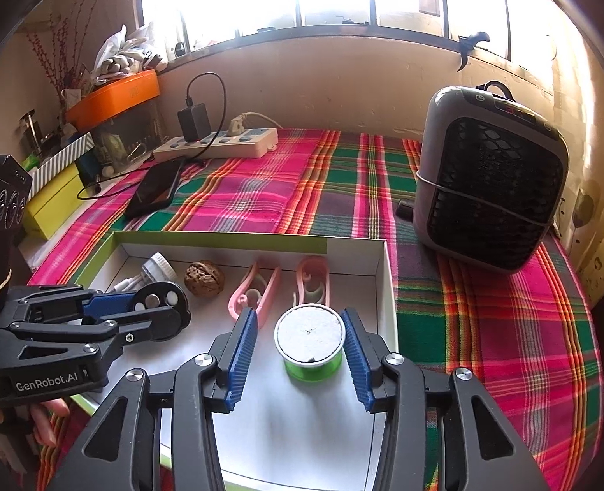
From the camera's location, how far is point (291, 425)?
100mm

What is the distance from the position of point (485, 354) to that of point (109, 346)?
0.22m

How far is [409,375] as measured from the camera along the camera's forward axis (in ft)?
0.22

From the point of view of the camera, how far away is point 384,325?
12.1 cm

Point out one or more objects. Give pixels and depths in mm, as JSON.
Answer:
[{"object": "phone", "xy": [158, 187], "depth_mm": 289}, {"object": "walnut", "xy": [204, 277], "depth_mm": 147}, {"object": "charger", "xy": [194, 123], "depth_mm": 353}, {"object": "grey heater", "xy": [493, 195], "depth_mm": 118}, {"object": "black disc", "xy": [160, 301], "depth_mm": 138}]

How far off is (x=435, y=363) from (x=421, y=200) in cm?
11.4

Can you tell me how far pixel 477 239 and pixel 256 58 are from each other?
19.43 inches

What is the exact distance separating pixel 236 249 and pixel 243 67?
445 millimetres

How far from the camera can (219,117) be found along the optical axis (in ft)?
1.55

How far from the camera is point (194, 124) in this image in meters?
0.35

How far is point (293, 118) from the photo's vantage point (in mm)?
445

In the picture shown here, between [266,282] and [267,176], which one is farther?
[267,176]

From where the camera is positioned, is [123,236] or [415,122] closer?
[123,236]

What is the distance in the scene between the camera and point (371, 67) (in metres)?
0.34

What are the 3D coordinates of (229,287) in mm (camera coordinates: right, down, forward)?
(-53, 30, 167)

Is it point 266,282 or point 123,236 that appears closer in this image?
point 266,282

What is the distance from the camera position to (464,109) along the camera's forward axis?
0.336ft

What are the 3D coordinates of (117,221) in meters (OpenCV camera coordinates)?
(-0.255, -0.036, 0.259)
